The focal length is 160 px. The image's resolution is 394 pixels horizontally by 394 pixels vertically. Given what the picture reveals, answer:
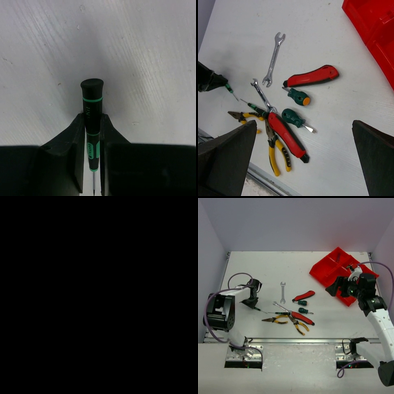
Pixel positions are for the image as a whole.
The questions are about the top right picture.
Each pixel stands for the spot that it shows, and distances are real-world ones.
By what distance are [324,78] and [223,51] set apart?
450mm

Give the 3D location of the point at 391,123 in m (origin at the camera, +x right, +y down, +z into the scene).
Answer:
(0.188, 0.051, 0.304)

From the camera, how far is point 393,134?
0.300 meters

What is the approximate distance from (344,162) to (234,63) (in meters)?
0.477

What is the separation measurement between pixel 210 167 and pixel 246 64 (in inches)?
20.00

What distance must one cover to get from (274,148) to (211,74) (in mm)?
295

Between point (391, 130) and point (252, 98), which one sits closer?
point (391, 130)

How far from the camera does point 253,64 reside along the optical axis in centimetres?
53.1

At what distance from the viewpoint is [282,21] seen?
0.498 metres

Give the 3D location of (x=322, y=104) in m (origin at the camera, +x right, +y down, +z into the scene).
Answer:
(0.065, 0.015, 0.385)

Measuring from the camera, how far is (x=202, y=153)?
0.256 ft

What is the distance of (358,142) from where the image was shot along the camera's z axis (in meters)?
0.129

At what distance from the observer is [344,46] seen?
38.1 centimetres

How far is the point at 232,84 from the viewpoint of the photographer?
0.569m

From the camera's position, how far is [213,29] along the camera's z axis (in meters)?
0.690

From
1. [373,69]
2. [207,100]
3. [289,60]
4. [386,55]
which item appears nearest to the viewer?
[386,55]

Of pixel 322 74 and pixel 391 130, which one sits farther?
pixel 322 74
